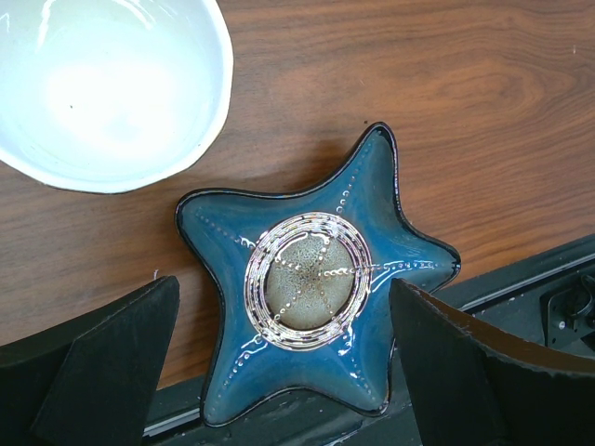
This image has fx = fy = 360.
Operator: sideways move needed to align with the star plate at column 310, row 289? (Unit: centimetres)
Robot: 1.4 centimetres to the right.
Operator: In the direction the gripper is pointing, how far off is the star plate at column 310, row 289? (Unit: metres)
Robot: 0.064 metres.
